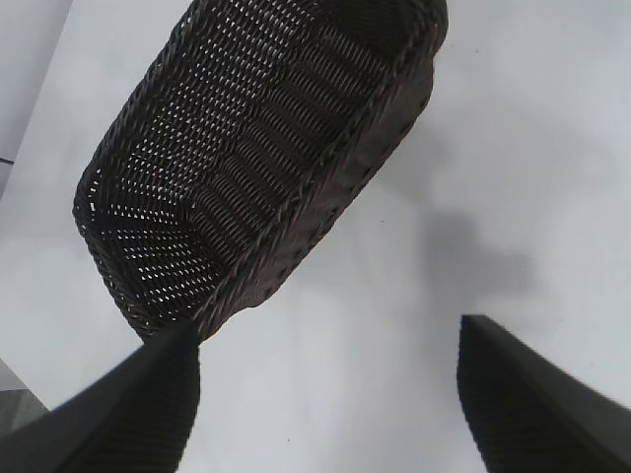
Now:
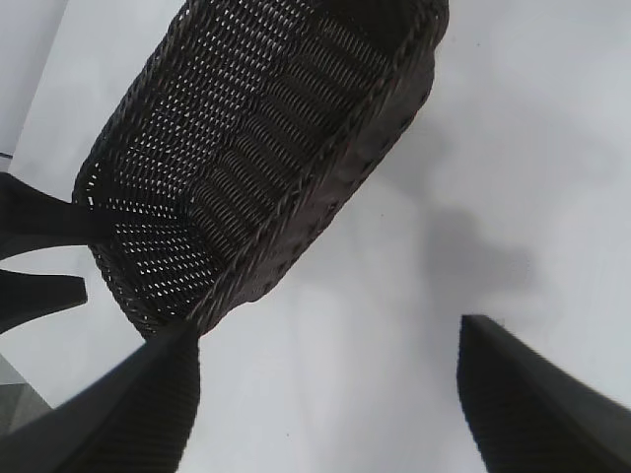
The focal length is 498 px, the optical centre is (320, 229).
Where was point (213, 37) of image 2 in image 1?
[214, 45]
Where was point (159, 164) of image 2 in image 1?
[160, 170]
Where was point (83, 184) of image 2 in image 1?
[85, 190]
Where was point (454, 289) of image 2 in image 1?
[454, 293]
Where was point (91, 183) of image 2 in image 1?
[92, 189]
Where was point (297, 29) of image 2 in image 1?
[297, 36]
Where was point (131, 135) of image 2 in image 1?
[133, 142]
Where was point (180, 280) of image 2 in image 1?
[182, 286]
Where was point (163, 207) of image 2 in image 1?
[164, 213]
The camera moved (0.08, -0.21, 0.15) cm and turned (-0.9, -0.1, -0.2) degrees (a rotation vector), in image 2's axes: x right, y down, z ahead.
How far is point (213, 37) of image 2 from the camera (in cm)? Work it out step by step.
Same point in image 1: (214, 45)
Lens distortion: small
Without the rotation = (214, 45) rotated by (0.9, 0.1, 0.2) degrees = (215, 36)
Shift in x = 215 − 213 = 2 px, too small to triangulate
Depth ≈ 37.7 cm
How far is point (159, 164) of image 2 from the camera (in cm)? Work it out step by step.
Same point in image 1: (160, 170)
Lens distortion: small
Without the rotation = (160, 170) rotated by (0.9, 0.1, 0.2) degrees = (161, 162)
Shift in x = 161 − 159 = 2 px, too small to triangulate
Depth ≈ 41.2 cm
